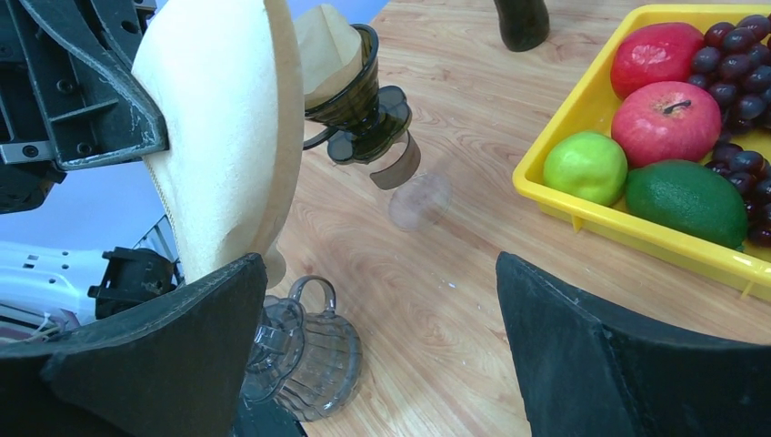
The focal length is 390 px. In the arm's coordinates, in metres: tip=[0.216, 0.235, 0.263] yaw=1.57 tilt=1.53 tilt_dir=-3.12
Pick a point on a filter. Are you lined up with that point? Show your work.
Filter: at (227, 137)
Spot straight below the gripper: (507, 399)
Offset right in the image ≈ -0.021 m
Offset up in the image ≈ 0.024 m
Image right, in the arm's axes = (cos(yaw), sin(yaw)) = (cos(1.57), sin(1.57)) = (0.001, 1.000)
Image up, in the arm's axes = (-sin(yaw), cos(yaw)) = (-1.000, 0.001)
Move = offset right * image right + offset up * image up = -0.021 * (0.001, 1.000) + 0.024 * (-1.000, 0.001) = (-0.024, -0.021) m
Target = tip + move = (0.216, 0.235) + (-0.024, -0.021) = (0.192, 0.214) m
Distance to move = sqrt((-0.024)^2 + (-0.021)^2) = 0.032 m
Lined up (within 0.02 m)? 0.032 >= 0.02, so no
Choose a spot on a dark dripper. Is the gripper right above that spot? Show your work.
Dark dripper: at (359, 96)
Spot straight below the gripper: (507, 399)
Offset right in the image ≈ -0.040 m
Offset up in the image ≈ 0.198 m
Image right, in the arm's axes = (cos(yaw), sin(yaw)) = (cos(1.57), sin(1.57)) = (0.001, 1.000)
Image up, in the arm's axes = (-sin(yaw), cos(yaw)) = (-1.000, 0.001)
Move = offset right * image right + offset up * image up = -0.040 * (0.001, 1.000) + 0.198 * (-1.000, 0.001) = (-0.198, -0.040) m
Target = tip + move = (0.216, 0.235) + (-0.198, -0.040) = (0.018, 0.195) m
Distance to move = sqrt((-0.198)^2 + (-0.040)^2) = 0.202 m
Lined up (within 0.02 m)? 0.202 >= 0.02, so no
